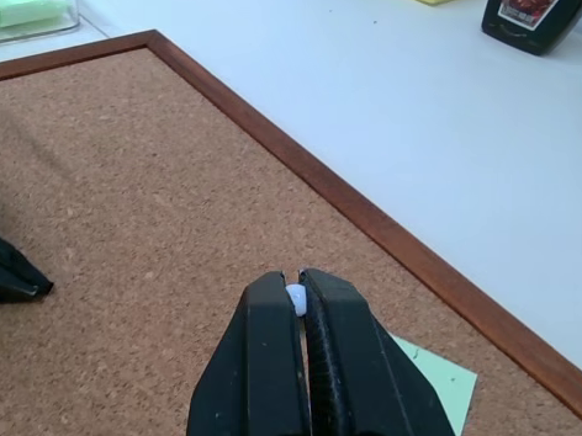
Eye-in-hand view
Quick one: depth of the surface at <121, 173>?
That's 23.6 centimeters.

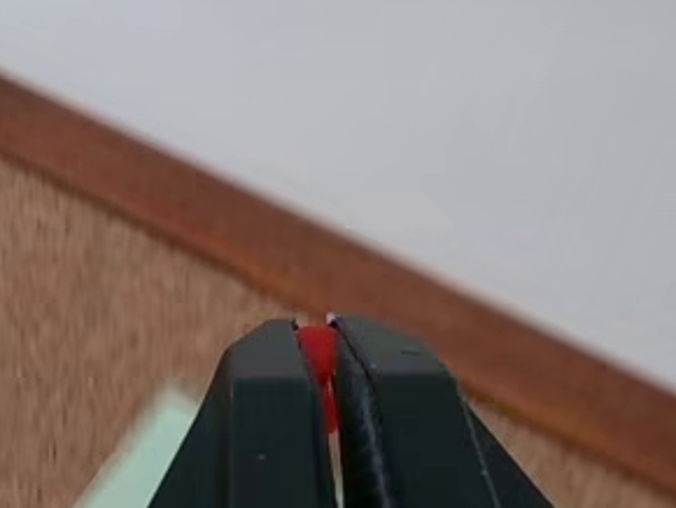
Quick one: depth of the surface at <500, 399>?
That's 14.1 centimeters.

